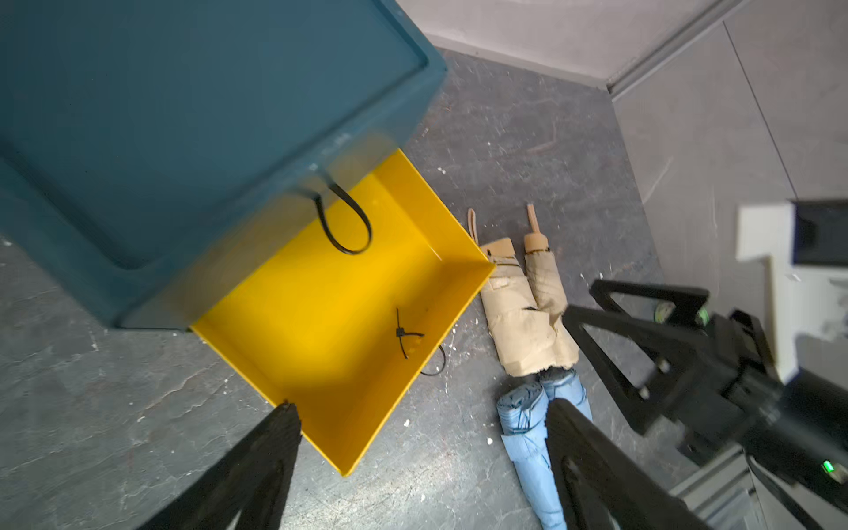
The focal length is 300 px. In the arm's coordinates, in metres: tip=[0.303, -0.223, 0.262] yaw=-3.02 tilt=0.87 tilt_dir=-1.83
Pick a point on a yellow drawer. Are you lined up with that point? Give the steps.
Yellow drawer: pixel (330, 297)
Going straight down, the gripper lands at: (340, 382)
Offset right in the picture ≈ -0.015 m
Offset up in the picture ≈ 0.066 m
Picture right, in the arm's axes = (cos(yaw), sin(yaw)) = (cos(-3.02), sin(-3.02)) = (-0.993, -0.121)
Picture up, in the arm's axes = (-sin(yaw), cos(yaw)) = (0.121, -0.993)
Move = offset right × picture right + offset up × picture up = -0.015 × (-0.993, -0.121) + 0.066 × (0.121, -0.993) = (0.023, -0.064) m
Target = tip + move = (0.303, -0.223) + (0.023, -0.064) = (0.326, -0.287) m
Distance to move = √(0.023² + (-0.064)²) = 0.068 m
Lined up (within 0.02 m)? 0.068 ≥ 0.02, so no
